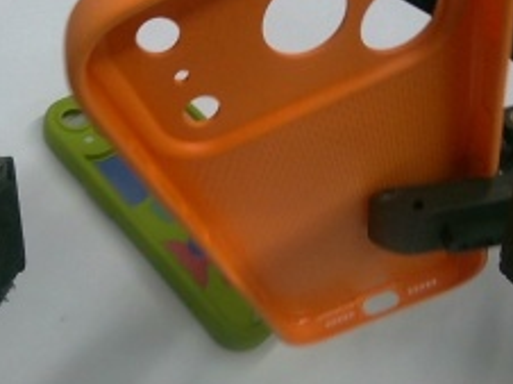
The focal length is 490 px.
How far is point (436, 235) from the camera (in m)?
0.127
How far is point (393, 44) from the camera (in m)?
0.382
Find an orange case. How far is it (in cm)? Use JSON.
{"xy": [346, 121], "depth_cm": 11.0}
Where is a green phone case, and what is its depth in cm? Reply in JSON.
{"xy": [230, 319], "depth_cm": 19.6}
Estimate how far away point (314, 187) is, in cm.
12.3
